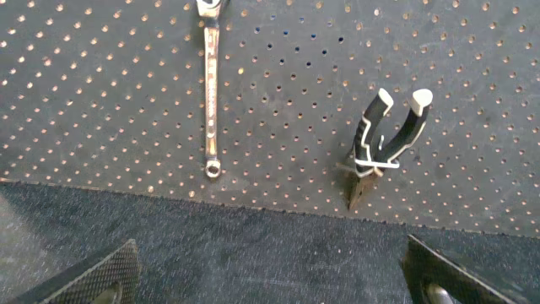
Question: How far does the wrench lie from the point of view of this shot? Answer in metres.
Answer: I'd estimate 0.277 m.

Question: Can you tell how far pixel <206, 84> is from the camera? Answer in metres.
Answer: Its depth is about 0.274 m.

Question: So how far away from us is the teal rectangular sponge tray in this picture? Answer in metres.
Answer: I don't see the teal rectangular sponge tray anywhere in the frame.

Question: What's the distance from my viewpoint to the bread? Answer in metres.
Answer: I can't see the bread here.

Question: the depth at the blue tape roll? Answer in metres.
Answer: I don't see a blue tape roll.

